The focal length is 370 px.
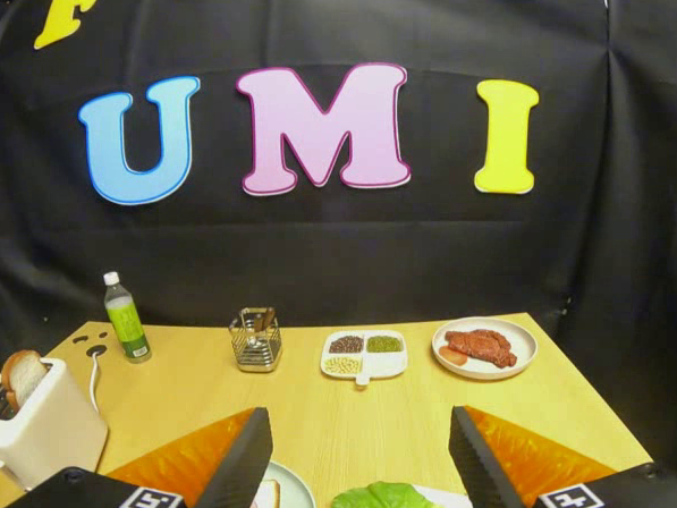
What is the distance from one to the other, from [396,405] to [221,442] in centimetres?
48.6

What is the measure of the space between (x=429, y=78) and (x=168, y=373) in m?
0.884

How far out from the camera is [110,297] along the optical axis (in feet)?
2.138

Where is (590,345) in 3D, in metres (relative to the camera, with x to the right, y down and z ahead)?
(0.671, 0.280, 0.805)

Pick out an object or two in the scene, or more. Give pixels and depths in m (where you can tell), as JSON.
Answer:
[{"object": "wire holder", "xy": [256, 339]}, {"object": "table", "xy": [336, 417], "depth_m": 0.516}, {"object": "boxy white toaster", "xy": [35, 424]}, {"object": "green bottle", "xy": [125, 319], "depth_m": 0.661}]

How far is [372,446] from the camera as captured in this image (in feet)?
1.466

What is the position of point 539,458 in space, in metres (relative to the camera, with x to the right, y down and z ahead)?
(0.061, 0.073, 0.086)

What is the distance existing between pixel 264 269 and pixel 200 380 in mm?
327

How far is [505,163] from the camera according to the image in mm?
759

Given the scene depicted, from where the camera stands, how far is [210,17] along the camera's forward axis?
656 millimetres

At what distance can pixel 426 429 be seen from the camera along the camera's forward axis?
47.0 cm

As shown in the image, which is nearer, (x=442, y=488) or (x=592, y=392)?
(x=442, y=488)

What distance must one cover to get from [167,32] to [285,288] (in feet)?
2.563

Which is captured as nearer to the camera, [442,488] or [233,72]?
[442,488]

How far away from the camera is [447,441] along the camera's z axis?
0.438m

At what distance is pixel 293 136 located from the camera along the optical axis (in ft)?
2.443

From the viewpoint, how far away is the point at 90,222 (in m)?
0.811
